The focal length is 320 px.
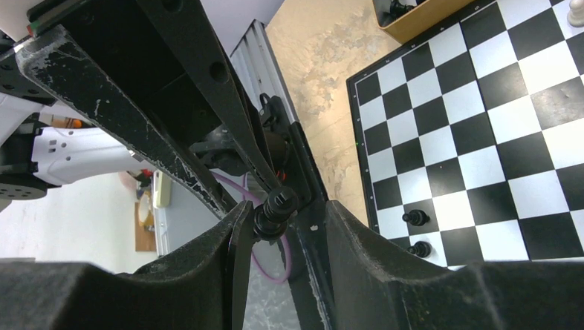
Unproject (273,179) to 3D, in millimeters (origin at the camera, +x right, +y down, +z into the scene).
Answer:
(-9, 8, 162)

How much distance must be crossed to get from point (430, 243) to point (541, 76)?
16.5cm

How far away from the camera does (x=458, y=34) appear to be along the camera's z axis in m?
0.31

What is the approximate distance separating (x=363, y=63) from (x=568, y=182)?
256 millimetres

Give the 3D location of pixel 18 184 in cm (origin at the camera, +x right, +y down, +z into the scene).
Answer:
(-32.3, 2.3, 37.7)

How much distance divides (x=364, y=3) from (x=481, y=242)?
0.33 meters

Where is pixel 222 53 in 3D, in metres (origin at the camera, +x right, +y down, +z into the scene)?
(-0.031, -0.050, 0.146)

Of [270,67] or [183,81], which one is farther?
[270,67]

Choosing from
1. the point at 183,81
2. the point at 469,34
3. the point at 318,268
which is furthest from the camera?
the point at 318,268

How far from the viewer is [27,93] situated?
236 mm

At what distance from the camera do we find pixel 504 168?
0.26 metres

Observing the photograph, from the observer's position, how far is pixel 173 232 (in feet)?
2.63

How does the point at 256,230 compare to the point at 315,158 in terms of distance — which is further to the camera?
the point at 315,158

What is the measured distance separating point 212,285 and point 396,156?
0.975ft

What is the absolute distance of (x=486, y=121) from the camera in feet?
0.91

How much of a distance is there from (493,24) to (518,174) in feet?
0.44

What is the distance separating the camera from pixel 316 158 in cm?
45.4

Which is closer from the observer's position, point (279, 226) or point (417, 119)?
point (279, 226)

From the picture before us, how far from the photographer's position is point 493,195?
0.869ft

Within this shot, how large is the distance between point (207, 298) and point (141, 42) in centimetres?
11.6

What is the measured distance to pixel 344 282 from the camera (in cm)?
9.7

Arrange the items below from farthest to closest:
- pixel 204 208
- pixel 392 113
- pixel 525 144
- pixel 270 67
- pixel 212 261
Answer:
pixel 204 208, pixel 270 67, pixel 392 113, pixel 525 144, pixel 212 261

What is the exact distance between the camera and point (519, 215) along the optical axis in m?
0.25
